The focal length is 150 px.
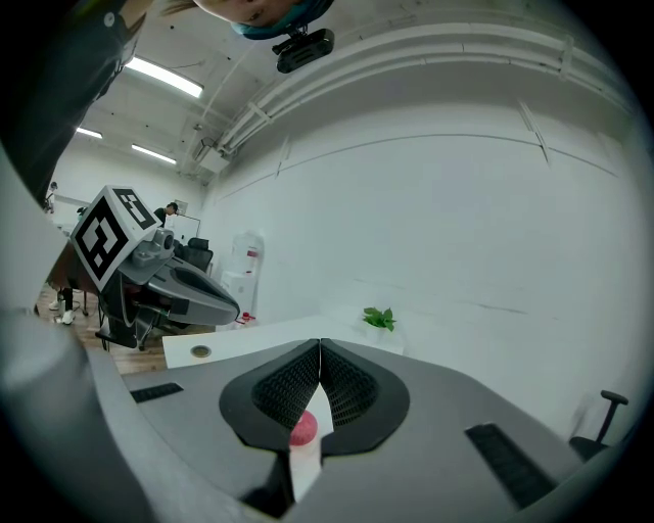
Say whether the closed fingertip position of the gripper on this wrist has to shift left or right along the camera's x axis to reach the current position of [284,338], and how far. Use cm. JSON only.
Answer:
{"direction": "left", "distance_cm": 17.9}

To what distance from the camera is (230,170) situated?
276.6 cm

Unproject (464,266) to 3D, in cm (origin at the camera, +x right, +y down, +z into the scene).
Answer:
(71.2, 2.7, 64.0)

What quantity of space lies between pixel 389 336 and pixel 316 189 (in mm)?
1235

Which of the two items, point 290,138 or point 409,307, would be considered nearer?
point 409,307

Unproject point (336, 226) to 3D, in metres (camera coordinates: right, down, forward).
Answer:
(0.075, -0.251, 1.102)

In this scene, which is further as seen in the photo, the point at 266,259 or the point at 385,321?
the point at 266,259

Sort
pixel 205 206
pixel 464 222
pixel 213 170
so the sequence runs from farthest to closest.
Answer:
pixel 205 206 → pixel 213 170 → pixel 464 222

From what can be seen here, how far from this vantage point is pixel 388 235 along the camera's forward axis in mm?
889

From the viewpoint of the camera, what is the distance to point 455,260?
67.0 centimetres

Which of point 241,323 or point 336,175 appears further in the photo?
point 241,323

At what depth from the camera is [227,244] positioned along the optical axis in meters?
2.155

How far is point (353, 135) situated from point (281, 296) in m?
1.575

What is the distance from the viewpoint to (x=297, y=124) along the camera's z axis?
5.418ft

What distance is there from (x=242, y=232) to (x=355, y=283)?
5.546 ft

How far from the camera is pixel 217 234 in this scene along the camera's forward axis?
2511 mm

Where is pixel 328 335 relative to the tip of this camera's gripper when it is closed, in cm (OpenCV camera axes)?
(1.8, 33.4, 64.4)

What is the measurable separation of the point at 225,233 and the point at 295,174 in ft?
5.370

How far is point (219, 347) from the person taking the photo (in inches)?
16.56

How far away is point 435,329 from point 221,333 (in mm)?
1015

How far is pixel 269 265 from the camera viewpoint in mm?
1481

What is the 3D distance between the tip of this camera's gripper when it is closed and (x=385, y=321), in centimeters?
75.7

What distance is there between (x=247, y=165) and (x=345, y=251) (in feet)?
8.094

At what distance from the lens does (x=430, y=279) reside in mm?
732

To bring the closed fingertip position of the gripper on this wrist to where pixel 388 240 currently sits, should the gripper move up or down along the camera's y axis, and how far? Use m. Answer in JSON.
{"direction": "up", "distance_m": 0.175}

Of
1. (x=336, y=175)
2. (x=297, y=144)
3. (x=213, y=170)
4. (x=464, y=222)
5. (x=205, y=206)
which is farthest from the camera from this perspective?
(x=205, y=206)

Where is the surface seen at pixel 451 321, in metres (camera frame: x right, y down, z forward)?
(0.645, 0.313, 0.641)
